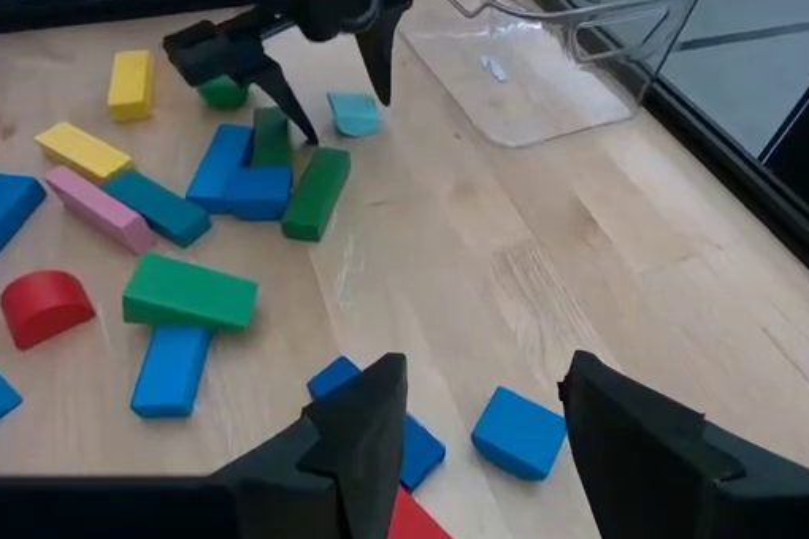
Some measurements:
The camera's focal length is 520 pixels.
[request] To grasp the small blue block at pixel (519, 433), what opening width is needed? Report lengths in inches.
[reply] 1.5in
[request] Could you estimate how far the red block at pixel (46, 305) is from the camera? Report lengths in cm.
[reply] 26.2cm or so.
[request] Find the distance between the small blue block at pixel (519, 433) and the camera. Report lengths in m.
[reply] It's 0.236m away.
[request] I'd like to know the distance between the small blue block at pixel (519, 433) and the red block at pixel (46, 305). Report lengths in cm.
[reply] About 24.8cm.
